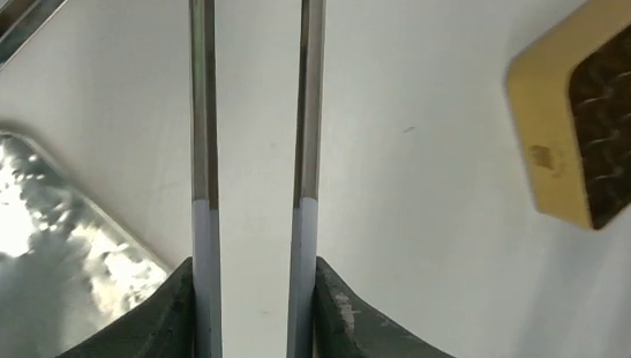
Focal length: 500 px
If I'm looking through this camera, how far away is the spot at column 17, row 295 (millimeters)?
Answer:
The spot at column 17, row 295 sits about 298 millimeters away.
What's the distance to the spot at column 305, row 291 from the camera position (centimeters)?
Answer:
The depth is 12.2 centimeters.
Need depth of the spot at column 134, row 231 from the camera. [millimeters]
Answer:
That's 329 millimeters.
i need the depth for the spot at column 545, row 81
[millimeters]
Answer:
Approximately 427 millimeters.
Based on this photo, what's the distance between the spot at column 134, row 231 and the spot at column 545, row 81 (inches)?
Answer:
Roughly 13.5 inches.
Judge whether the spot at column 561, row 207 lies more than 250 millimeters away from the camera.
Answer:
yes
